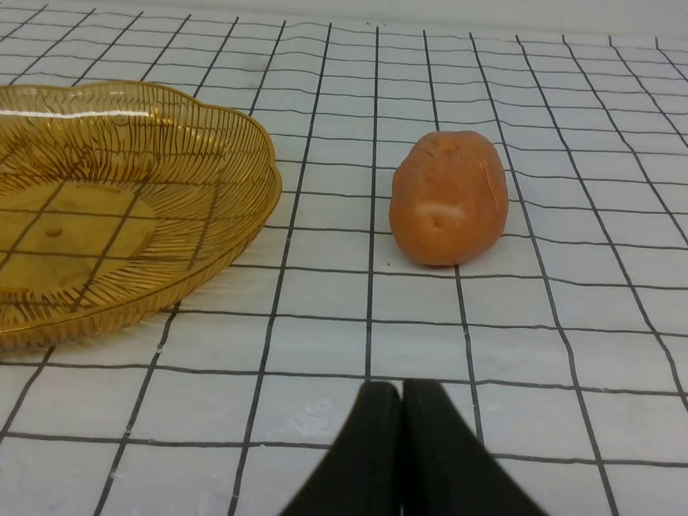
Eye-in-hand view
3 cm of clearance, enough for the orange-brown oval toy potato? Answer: nope
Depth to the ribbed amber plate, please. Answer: 40.6 cm
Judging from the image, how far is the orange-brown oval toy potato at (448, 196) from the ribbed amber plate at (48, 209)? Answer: 23.3 cm
